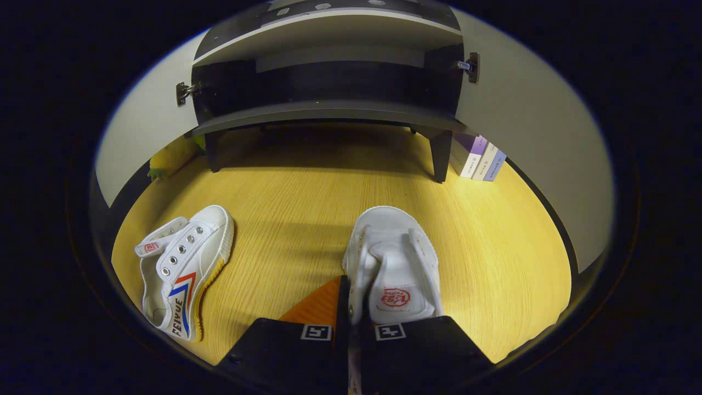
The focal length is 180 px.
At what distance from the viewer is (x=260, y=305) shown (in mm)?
137

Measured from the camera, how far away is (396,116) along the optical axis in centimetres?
19.7

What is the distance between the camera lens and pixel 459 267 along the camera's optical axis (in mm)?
174

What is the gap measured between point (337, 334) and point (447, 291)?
15.2cm

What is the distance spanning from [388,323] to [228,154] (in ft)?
1.68

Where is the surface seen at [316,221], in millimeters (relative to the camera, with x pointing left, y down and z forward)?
(47, 30, 227)

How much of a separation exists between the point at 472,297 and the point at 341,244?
182mm

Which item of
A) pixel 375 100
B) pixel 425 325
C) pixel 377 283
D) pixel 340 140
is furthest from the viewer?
pixel 340 140

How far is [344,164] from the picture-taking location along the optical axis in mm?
328

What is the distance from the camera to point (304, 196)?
26.2 centimetres

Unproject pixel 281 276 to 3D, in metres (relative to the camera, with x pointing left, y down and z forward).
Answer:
(0.078, 0.093, 0.166)

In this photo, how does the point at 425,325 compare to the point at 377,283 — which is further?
the point at 377,283

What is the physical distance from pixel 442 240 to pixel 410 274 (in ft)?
0.40

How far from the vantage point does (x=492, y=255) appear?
0.18 m

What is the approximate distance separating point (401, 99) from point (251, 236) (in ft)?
1.27

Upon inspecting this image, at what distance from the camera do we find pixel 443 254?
0.622 feet

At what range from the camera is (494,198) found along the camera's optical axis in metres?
0.27

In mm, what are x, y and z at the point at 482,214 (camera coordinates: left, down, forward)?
(-224, 25, 237)

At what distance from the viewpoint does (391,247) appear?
135 millimetres

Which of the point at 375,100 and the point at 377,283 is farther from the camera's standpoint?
the point at 375,100

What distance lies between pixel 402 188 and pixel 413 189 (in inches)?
0.79

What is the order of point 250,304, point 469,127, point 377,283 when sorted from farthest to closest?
point 469,127 > point 250,304 > point 377,283
